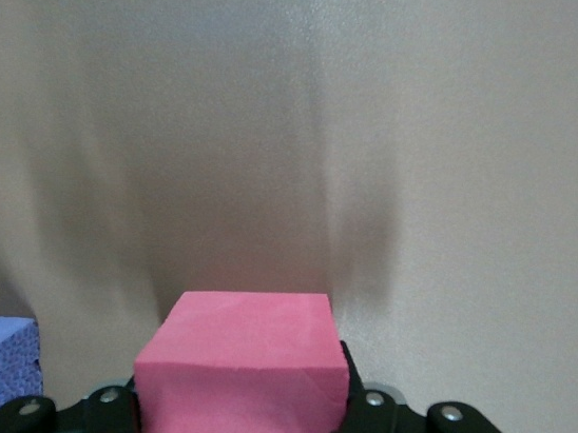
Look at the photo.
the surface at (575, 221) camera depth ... 0.163 m.
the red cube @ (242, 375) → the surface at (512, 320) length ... 0.120 m.
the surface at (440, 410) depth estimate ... 0.108 m.
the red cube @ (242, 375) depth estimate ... 0.112 m.
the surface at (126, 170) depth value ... 0.160 m.
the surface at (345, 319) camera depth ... 0.170 m.
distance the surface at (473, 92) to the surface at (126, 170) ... 0.137 m.
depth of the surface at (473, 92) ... 0.155 m.
